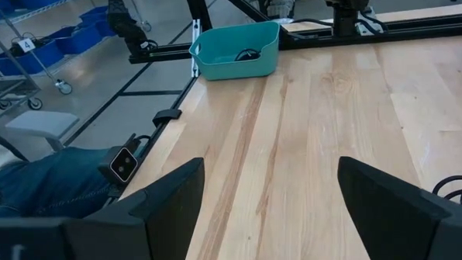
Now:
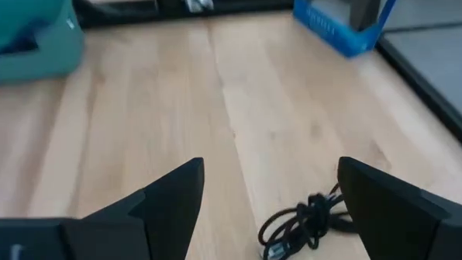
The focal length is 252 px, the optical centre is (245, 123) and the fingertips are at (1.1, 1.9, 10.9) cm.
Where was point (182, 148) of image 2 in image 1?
[354, 133]
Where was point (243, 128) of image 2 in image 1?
[410, 124]
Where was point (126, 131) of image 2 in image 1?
[309, 115]
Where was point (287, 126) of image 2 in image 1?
[459, 127]
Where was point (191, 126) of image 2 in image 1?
[362, 119]
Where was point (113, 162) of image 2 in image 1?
[300, 134]
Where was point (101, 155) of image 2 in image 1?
[291, 127]
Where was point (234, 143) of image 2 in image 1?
[402, 133]
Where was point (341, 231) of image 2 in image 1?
out of view
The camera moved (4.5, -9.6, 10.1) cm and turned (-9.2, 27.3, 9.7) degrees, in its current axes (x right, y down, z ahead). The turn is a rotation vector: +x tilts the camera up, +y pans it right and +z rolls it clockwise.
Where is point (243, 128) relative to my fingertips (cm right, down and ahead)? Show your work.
Same point in image 1: (410, 124)
Lens distortion: small
Without the rotation = (410, 124) rotated by (9.2, -27.3, -9.7) degrees = (268, 71)
Disparity in y = 71 - 128 = -57 px
Pixels from centre = 71 - 123 = -52 px
Depth = (focal length × move down - pixels from centre × move ahead) / disparity = (252 × (-9.6) - (-52) × 10.1) / (-57) = (-2419.2 - (-525.2)) / (-57) = -1894 / (-57) = 33.2 cm
Right of the camera = (x - centre x) × depth / focal length = (243 - 245) × 33.2 / 252 = -0.3 cm
Down from the camera = (y - centre y) × depth / focal length = (128 - 123) × 33.2 / 252 = 0.7 cm
From the fingertips = (right, down, depth) - fingertips = (-0.3, 0.7, 33.2) - (1.1, 1.9, 10.9) = (-1.4, -1.2, 22.3) cm
If I closed now, would that point be between the fingertips? no
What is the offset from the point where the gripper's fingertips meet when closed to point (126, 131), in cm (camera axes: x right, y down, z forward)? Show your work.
Same point in image 1: (309, 115)
Lens distortion: small
Without the rotation = (309, 115) rotated by (9.2, -27.3, -9.7) degrees = (181, 73)
Disparity in y = 73 - 131 = -58 px
Pixels from centre = 73 - 123 = -50 px
Depth = (focal length × move down - pixels from centre × move ahead) / disparity = (252 × (-9.6) - (-50) × 10.1) / (-58) = (-2419.2 - (-505)) / (-58) = -1914.2 / (-58) = 33.0 cm
Right of the camera = (x - centre x) × depth / focal length = (126 - 245) × 33.0 / 252 = -15.6 cm
Down from the camera = (y - centre y) × depth / focal length = (131 - 123) × 33.0 / 252 = 1.0 cm
From the fingertips = (right, down, depth) - fingertips = (-15.6, 1.0, 33.0) - (1.1, 1.9, 10.9) = (-16.7, -0.9, 22.1) cm
If I closed now, would that point be between the fingertips? no
